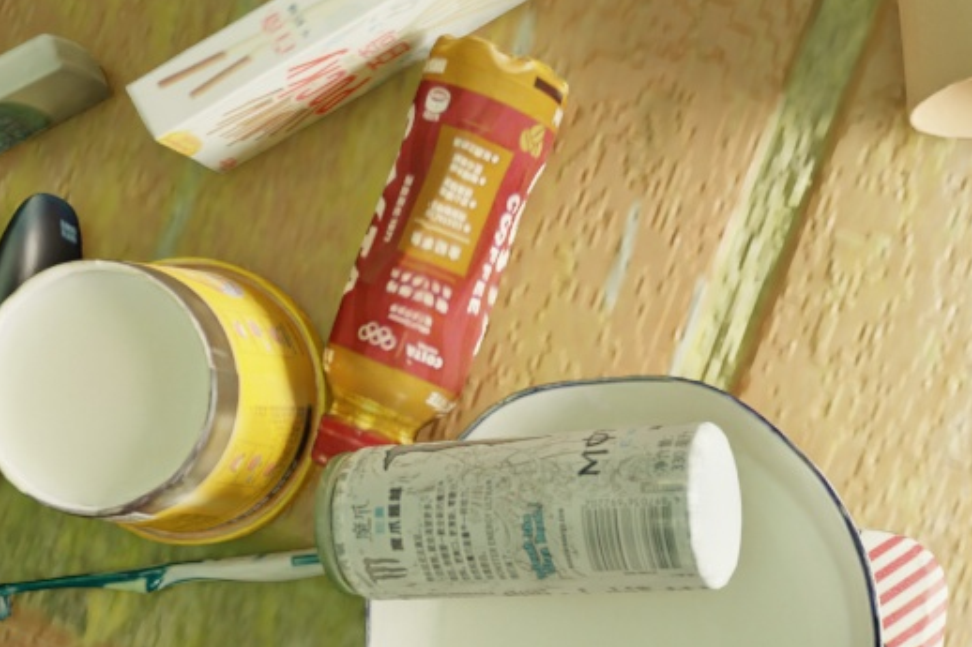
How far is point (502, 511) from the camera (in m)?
0.587
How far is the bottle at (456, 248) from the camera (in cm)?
67.8
